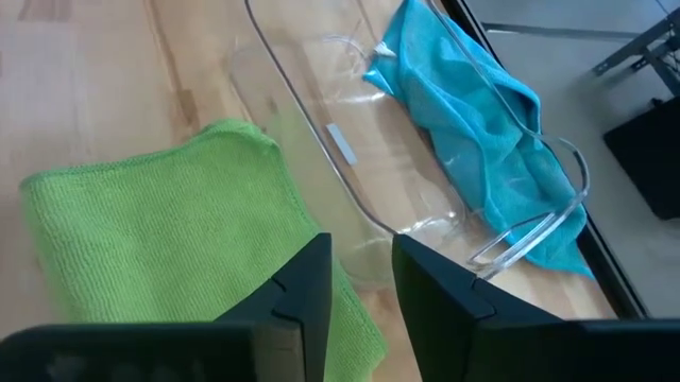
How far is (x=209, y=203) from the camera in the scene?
0.238 metres

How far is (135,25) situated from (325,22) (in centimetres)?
17.5

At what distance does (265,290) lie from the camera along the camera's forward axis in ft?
0.224

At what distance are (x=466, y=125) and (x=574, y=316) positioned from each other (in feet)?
0.692

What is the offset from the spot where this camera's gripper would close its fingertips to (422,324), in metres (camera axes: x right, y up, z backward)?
(0.010, -0.014, 0.025)

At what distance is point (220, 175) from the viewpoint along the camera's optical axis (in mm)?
245

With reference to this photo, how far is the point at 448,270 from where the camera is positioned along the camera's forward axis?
0.263 ft

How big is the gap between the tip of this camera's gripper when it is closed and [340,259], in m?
0.155

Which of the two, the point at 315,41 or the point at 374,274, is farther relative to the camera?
the point at 315,41

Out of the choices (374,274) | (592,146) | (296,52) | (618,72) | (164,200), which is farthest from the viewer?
(618,72)

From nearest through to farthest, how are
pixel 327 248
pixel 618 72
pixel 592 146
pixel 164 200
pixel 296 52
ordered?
1. pixel 327 248
2. pixel 164 200
3. pixel 296 52
4. pixel 592 146
5. pixel 618 72

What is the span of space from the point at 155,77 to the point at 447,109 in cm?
24.8

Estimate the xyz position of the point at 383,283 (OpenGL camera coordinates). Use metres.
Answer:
(0.033, -0.071, -0.266)

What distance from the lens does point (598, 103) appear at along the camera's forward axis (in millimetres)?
2476

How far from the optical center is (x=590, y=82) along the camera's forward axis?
2.553 metres

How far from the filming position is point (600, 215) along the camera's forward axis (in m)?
1.969

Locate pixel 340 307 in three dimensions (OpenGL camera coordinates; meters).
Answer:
(0.001, -0.078, -0.235)

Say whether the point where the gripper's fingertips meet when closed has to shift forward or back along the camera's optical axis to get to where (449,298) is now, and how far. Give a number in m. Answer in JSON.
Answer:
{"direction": "back", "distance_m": 0.041}

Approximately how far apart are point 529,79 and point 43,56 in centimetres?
258.4

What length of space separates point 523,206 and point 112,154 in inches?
13.78

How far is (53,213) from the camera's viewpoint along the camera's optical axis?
191 millimetres

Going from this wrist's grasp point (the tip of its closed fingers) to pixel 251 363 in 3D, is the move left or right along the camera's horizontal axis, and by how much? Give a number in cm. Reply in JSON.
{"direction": "left", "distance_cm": 1.9}

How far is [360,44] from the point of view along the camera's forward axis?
36.2cm

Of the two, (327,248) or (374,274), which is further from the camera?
(374,274)

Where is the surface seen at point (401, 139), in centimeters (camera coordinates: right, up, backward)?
(5.9, 5.0, -33.1)

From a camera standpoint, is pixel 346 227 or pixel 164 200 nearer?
pixel 164 200

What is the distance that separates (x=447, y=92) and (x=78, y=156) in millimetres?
317
